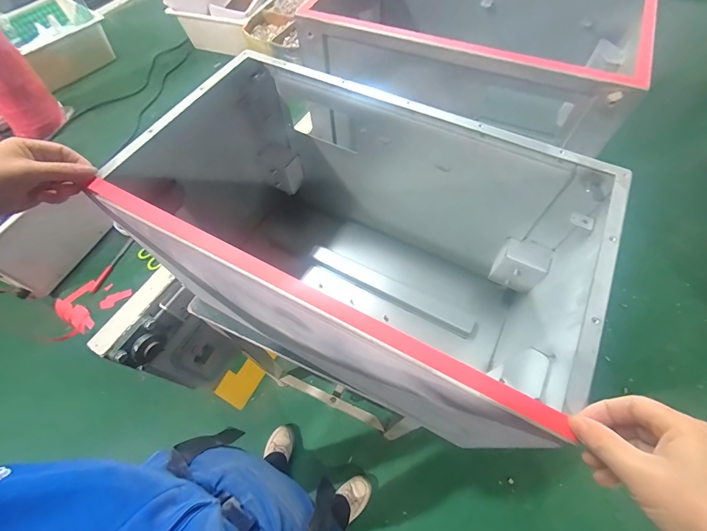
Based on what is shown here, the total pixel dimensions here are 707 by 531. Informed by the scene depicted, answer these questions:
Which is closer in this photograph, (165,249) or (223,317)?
(165,249)

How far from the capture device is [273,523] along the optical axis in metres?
0.363

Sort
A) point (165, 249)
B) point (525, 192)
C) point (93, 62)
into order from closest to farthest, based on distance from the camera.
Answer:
1. point (165, 249)
2. point (525, 192)
3. point (93, 62)

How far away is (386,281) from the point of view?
0.687 meters

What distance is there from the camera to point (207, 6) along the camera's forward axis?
38.87 inches

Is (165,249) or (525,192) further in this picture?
(525,192)

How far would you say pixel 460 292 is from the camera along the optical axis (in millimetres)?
657

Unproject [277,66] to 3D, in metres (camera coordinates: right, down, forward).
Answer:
(-0.112, -0.291, 0.488)

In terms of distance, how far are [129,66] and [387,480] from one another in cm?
154.3

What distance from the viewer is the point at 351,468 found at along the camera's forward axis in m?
1.140

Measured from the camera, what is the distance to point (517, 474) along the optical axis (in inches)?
43.29

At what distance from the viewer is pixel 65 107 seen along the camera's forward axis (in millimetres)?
925

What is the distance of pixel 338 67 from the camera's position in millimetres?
590

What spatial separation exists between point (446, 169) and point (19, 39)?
4.385 ft

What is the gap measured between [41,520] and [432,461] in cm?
121.2

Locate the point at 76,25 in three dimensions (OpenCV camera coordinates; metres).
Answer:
(-0.838, -0.725, 1.008)

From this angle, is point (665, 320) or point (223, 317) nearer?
point (223, 317)

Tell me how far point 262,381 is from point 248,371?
71 mm

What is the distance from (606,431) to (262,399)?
122.6 cm

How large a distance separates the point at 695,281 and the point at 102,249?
2096mm

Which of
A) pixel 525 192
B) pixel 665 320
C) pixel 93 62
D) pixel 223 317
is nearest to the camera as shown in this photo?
pixel 525 192

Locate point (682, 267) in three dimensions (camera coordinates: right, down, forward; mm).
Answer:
(1415, 10, 1431)

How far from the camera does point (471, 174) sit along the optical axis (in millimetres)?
465
